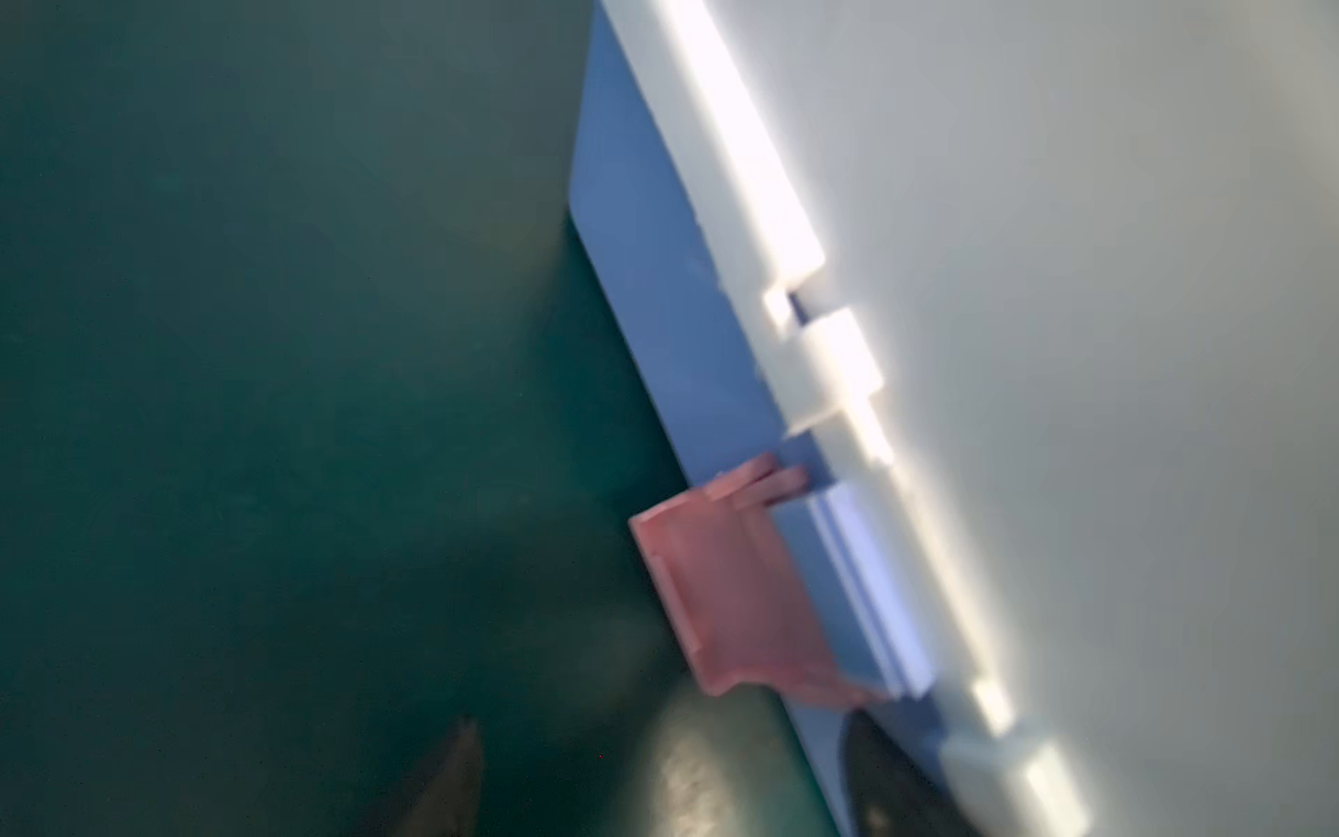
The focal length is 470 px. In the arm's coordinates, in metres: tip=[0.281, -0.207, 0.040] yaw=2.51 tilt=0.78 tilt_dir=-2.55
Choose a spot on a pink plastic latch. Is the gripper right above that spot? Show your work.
Pink plastic latch: at (713, 547)
Going straight down, the gripper lands at: (619, 686)
Gap right in the picture ~ 0.014 m
Gap up in the picture ~ 0.031 m
Picture right, in the arm's axes = (cos(yaw), sin(yaw)) = (cos(2.51), sin(2.51)) = (-0.807, 0.590)
Picture up, in the arm's axes = (-sin(yaw), cos(yaw)) = (-0.590, -0.807)
Move = gap right * picture right + gap up * picture up = 0.014 * (-0.807, 0.590) + 0.031 * (-0.590, -0.807) = (-0.030, -0.017) m
Target = tip + move = (0.281, -0.207) + (-0.030, -0.017) = (0.251, -0.224) m
Length of the move = sqrt((-0.030)**2 + (-0.017)**2) = 0.034 m
Lined up (within 0.02 m)? 0.034 >= 0.02, so no
